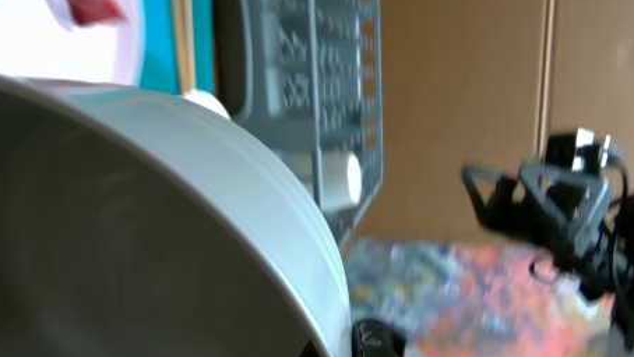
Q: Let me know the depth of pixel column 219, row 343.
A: around 13.3 centimeters
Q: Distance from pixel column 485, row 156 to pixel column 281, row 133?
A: around 68.5 centimeters
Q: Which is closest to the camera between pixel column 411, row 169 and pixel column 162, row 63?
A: pixel column 162, row 63
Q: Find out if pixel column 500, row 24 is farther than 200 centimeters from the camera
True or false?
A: false
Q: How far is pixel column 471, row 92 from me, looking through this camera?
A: around 98.1 centimeters
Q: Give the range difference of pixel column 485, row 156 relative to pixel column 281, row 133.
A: around 54.4 centimeters
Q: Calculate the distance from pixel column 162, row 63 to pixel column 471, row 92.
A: around 77.4 centimeters
